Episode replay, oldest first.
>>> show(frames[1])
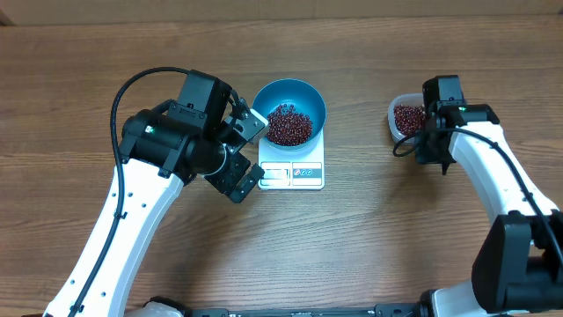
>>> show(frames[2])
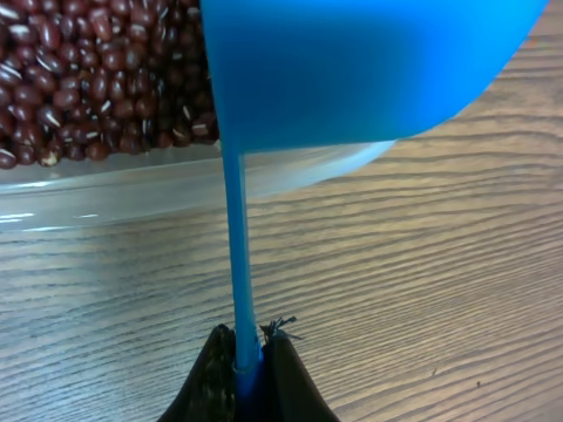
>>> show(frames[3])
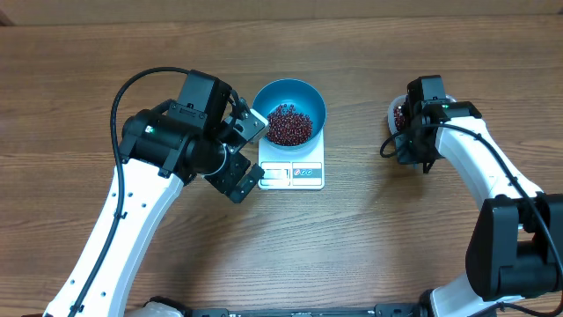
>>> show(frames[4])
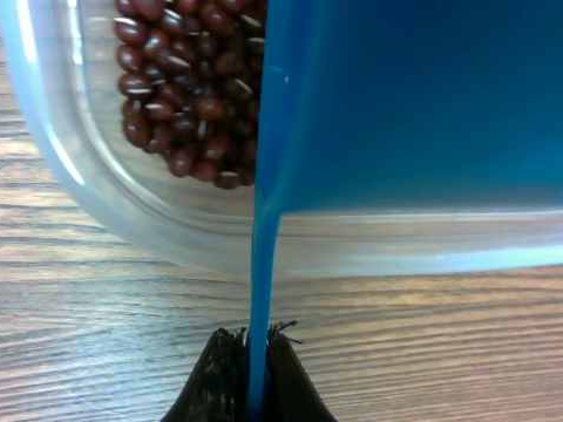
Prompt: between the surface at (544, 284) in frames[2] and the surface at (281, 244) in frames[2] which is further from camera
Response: The surface at (544, 284) in frames[2].

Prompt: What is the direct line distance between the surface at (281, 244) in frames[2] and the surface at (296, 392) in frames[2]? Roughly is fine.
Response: About 13 centimetres.

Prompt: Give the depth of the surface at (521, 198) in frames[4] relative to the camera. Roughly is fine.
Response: About 17 centimetres.

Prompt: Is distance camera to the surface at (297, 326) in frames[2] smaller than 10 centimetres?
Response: No.

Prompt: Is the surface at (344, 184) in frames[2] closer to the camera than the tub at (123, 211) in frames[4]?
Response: No.

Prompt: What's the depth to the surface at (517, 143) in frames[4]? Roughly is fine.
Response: About 15 centimetres.

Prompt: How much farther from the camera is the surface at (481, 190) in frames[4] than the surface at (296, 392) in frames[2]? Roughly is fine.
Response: 10 centimetres.

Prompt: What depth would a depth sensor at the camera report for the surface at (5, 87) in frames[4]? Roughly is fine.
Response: About 12 centimetres.

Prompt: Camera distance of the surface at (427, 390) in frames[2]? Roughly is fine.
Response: About 25 centimetres.

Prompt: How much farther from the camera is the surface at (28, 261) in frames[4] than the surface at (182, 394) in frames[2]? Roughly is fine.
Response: 7 centimetres.

